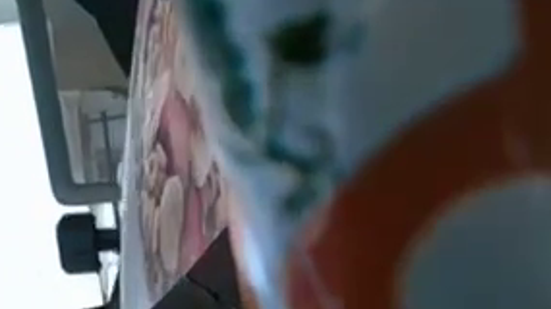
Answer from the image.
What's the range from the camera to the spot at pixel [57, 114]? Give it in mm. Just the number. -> 883
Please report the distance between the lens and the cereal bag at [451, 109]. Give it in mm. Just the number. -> 49
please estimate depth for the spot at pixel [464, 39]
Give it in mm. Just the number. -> 47
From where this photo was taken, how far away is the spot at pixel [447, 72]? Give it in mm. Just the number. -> 48
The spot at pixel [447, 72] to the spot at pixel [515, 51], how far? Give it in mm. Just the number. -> 5
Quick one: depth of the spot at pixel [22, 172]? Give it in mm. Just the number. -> 2087
